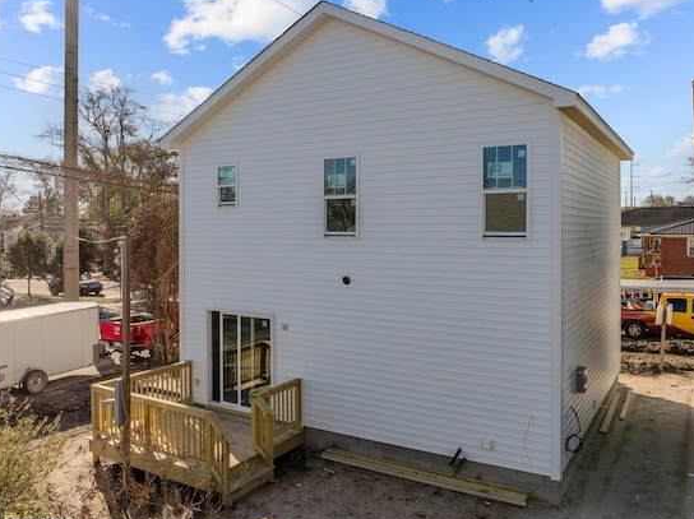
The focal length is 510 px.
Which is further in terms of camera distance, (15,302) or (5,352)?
(15,302)

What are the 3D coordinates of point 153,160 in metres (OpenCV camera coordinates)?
(-13.08, -6.75, 34.33)

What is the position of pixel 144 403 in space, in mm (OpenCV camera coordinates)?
(-3273, 2332, 8317)

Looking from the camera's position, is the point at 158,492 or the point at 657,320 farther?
the point at 657,320

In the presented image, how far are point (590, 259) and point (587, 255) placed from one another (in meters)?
0.27

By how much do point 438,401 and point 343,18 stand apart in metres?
6.57

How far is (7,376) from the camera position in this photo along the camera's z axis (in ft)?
41.5

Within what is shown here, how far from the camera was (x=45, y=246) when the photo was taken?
114 feet

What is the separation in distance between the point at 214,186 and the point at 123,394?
448 centimetres

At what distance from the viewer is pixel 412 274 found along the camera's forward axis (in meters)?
8.29

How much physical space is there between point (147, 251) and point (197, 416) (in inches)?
339

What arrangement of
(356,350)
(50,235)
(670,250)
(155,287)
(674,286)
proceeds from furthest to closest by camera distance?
(50,235) > (670,250) > (674,286) > (155,287) > (356,350)

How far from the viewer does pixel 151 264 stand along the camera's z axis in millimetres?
15006

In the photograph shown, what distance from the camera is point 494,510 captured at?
714 cm

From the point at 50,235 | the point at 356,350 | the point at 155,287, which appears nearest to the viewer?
the point at 356,350

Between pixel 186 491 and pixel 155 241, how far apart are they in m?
8.62

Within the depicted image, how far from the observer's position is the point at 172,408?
7.92 meters

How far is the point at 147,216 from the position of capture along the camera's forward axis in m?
14.8

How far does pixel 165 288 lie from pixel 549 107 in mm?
11671

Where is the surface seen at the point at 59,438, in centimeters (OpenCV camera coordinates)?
(-561, 348, 1006)

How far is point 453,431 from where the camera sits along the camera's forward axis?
26.3ft

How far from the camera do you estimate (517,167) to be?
7453mm

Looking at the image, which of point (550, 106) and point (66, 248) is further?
point (66, 248)
